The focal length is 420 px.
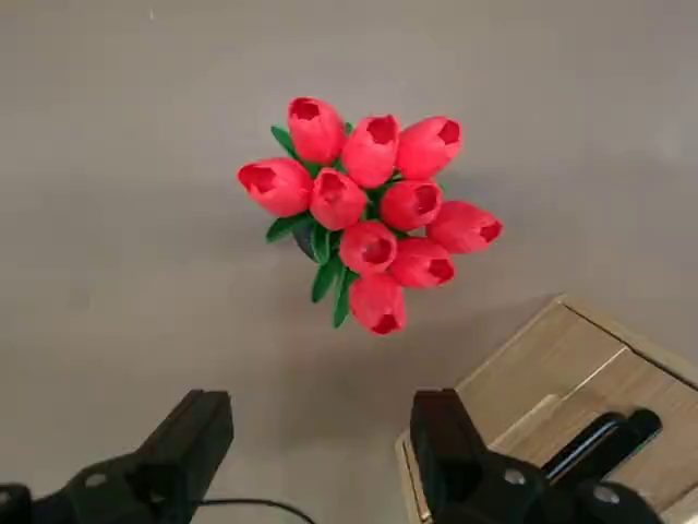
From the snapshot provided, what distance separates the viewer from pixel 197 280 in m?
0.583

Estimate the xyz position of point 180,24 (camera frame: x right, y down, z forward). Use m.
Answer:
(-0.211, -0.297, 0.512)

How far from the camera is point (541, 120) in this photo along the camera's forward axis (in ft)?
1.814

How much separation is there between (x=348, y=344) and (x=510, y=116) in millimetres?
381

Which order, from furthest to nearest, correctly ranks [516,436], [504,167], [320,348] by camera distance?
[320,348] → [504,167] → [516,436]

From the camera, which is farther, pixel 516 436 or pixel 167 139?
pixel 167 139

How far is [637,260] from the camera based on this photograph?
59.9cm

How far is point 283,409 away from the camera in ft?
2.071

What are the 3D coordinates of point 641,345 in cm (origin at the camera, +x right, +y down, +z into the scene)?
(30.2, 8.3, 43.7)

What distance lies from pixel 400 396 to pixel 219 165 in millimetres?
418

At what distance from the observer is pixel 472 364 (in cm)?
62.6

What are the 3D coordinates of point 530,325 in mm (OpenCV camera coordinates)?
(256, 85, 603)

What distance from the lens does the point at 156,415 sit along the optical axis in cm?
62.6

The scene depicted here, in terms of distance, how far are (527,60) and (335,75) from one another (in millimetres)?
247

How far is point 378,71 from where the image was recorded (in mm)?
533

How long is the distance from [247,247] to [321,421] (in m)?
0.286

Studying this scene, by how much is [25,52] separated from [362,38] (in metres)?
0.413

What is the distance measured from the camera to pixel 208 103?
0.534 metres

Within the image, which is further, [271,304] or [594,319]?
[271,304]

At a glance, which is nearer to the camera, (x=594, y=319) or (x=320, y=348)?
(x=594, y=319)

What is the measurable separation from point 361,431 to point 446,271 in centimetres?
46.5

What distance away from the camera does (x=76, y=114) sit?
0.530m

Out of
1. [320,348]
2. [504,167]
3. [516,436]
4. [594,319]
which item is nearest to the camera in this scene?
[516,436]
